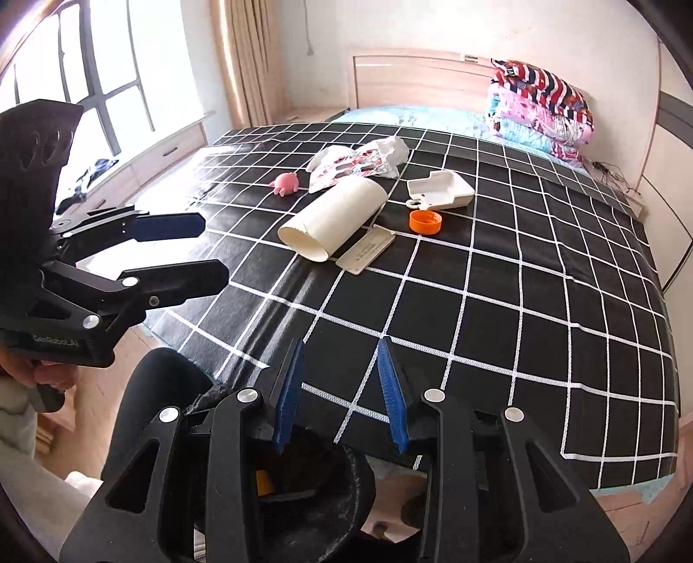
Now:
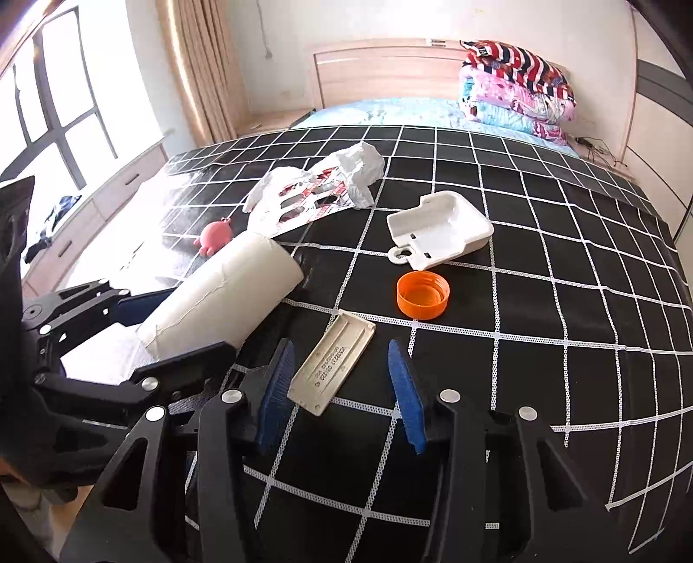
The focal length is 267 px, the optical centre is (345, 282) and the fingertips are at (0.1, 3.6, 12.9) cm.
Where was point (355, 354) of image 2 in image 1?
[381, 247]
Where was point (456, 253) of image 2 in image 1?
[448, 203]
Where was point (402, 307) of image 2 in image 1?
[411, 226]
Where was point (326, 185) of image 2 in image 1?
[368, 159]
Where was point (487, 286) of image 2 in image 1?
[469, 226]
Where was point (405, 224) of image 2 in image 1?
[418, 186]
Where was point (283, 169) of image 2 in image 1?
[336, 147]
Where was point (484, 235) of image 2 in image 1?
[467, 194]
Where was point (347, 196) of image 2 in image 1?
[383, 166]
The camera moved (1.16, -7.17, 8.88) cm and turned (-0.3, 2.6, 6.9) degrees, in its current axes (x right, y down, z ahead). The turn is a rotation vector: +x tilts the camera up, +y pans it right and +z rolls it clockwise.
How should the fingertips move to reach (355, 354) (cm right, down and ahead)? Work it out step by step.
Same point in image 1: (381, 247)
Lens distortion: small
Without the rotation = (381, 247) rotated by (0.3, -2.6, -6.9) degrees = (364, 242)
Parallax in y = 242 - 354 = -112 px
Pixels from centre = 242 - 282 = -40 px
Depth = (focal length × move down - pixels from centre × move ahead) / parallax = (267 × (-7.17) - (-40) × 8.88) / (-112) = (-1914.39 - (-355.2)) / (-112) = -1559.19 / (-112) = 13.9 cm
Right of the camera = (x - centre x) × depth / focal length = (355 - 345) × 13.9 / 267 = 0.5 cm
Down from the camera = (y - centre y) × depth / focal length = (354 - 282) × 13.9 / 267 = 3.7 cm
From the fingertips = (right, down, depth) - fingertips = (0.5, 3.7, 13.9) - (0.1, 3.6, 12.9) = (0.4, 0.1, 1.0) cm
Between the fingers? maybe
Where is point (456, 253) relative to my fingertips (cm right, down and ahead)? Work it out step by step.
Same point in image 1: (448, 203)
Lens distortion: too large to triangulate
Depth by eye ≈ 15.3 cm
Right of the camera ≈ 6.8 cm
Down from the camera ≈ -1.8 cm
From the fingertips = (right, down, depth) - fingertips = (6.8, -1.8, 15.3) - (0.1, 3.6, 12.9) = (6.7, -5.4, 2.4) cm
Between the fingers? no
